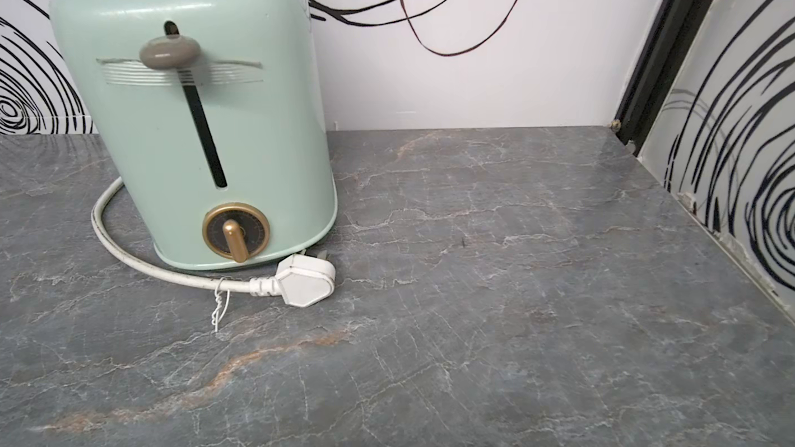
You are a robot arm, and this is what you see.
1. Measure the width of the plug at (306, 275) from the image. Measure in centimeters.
About 3.7 cm.
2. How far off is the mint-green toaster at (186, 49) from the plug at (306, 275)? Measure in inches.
Around 4.9 in.
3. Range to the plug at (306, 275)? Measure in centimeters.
Depth: 23.2 cm.
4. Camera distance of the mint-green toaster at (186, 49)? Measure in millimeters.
157 mm from the camera.
